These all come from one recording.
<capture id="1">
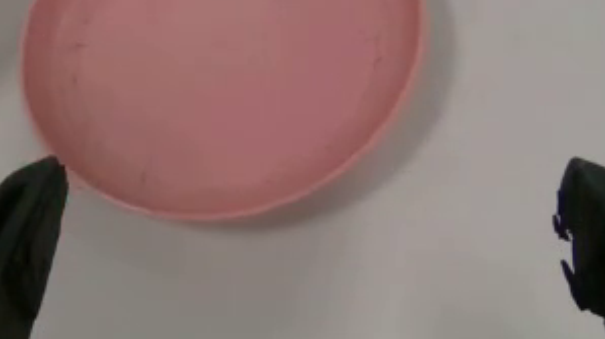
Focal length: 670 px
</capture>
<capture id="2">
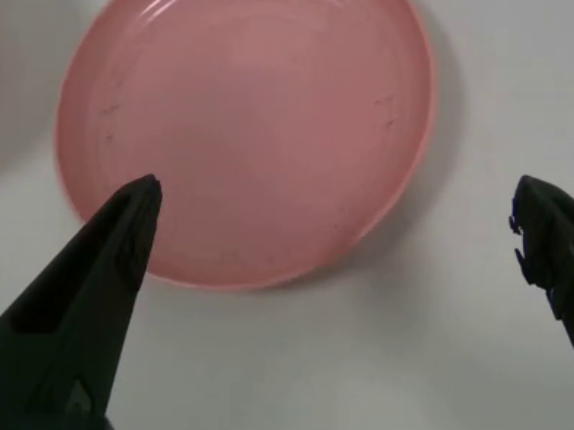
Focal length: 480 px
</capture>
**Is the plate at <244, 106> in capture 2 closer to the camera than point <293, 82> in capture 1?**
yep

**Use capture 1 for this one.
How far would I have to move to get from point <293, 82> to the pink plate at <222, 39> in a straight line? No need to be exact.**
0.04 m

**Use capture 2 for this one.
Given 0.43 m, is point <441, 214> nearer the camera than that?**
yep

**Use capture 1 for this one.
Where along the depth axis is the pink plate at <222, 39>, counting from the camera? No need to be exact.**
0.29 m

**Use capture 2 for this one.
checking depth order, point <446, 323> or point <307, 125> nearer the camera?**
point <446, 323>

